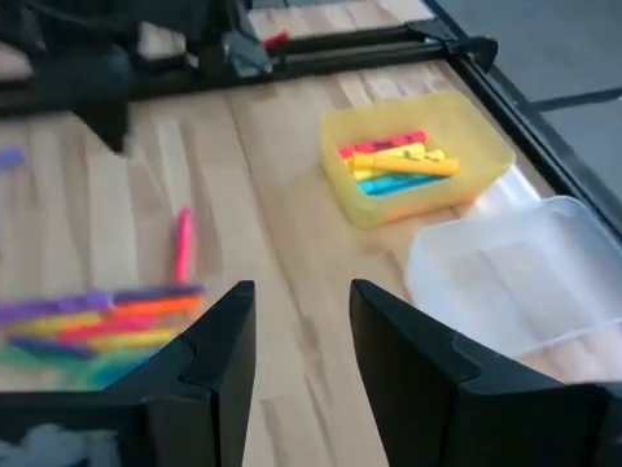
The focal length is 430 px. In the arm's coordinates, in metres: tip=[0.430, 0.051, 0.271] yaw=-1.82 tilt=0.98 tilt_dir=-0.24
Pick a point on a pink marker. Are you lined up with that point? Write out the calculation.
Pink marker: at (185, 215)
Going straight down, the gripper lands at: (288, 458)
Gap right in the image: about -0.106 m
Gap up in the image: about 0.232 m
Image right, in the arm's axes = (cos(yaw), sin(yaw)) = (cos(-1.82), sin(-1.82)) = (-0.247, -0.969)
Image up, in the arm's axes = (-sin(yaw), cos(yaw)) = (0.969, -0.247)
Move = gap right * image right + gap up * image up = -0.106 * (-0.247, -0.969) + 0.232 * (0.969, -0.247) = (0.251, 0.045) m
Goal = tip + move = (0.430, 0.051) + (0.251, 0.045) = (0.681, 0.096) m
Length of the move = sqrt(0.251^2 + 0.045^2) = 0.255 m
Lined up (within 0.02 m)? 0.255 >= 0.02, so no
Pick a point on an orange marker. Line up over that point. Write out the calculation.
Orange marker: at (185, 304)
Going straight down, the gripper lands at: (288, 458)
Gap right in the image: about -0.095 m
Gap up in the image: about 0.130 m
Image right, in the arm's axes = (cos(yaw), sin(yaw)) = (cos(-1.82), sin(-1.82)) = (-0.247, -0.969)
Image up, in the arm's axes = (-sin(yaw), cos(yaw)) = (0.969, -0.247)
Move = gap right * image right + gap up * image up = -0.095 * (-0.247, -0.969) + 0.130 * (0.969, -0.247) = (0.149, 0.060) m
Goal = tip + move = (0.430, 0.051) + (0.149, 0.060) = (0.579, 0.111) m
Length of the move = sqrt(0.149^2 + 0.060^2) = 0.161 m
Lined up already (within 0.02 m)? 0.161 >= 0.02, so no
